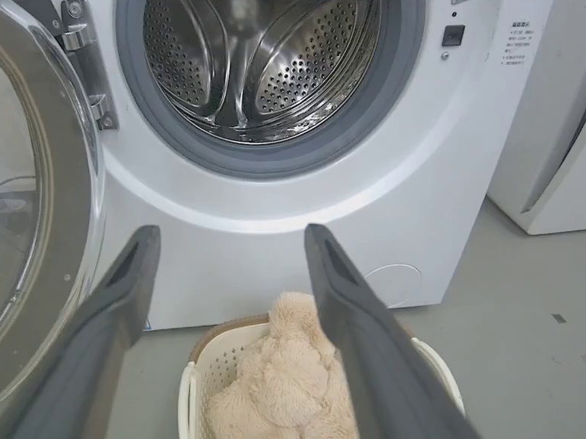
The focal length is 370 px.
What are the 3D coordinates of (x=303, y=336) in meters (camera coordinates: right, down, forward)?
(0.012, 0.153, 0.485)

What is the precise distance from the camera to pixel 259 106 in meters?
0.827

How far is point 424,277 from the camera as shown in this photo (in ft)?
2.120

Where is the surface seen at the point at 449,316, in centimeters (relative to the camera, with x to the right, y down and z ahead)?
(28.4, 18.0, 71.8)

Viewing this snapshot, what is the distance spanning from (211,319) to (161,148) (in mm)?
324

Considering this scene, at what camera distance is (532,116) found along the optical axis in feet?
2.730

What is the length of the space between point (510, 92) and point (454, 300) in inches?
16.62

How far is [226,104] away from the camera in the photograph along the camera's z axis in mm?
807

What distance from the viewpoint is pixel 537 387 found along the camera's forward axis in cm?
61.3

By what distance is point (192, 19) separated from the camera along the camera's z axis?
26.89 inches

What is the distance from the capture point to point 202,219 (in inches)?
20.02

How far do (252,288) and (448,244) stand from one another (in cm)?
31.6

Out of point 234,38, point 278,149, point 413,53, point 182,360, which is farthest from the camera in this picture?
point 234,38

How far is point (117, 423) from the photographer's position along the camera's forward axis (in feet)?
1.721

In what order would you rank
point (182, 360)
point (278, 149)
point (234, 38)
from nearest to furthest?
point (278, 149)
point (182, 360)
point (234, 38)

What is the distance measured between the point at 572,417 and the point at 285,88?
2.482 ft

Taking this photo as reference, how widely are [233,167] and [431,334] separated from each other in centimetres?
46.4

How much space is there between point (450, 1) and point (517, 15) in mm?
73

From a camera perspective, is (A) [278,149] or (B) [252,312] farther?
(B) [252,312]

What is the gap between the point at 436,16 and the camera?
41.5 centimetres

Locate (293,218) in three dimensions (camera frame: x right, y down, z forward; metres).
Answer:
(-0.002, -0.001, 0.539)

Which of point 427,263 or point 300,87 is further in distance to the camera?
point 300,87

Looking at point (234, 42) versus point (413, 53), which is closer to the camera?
point (413, 53)
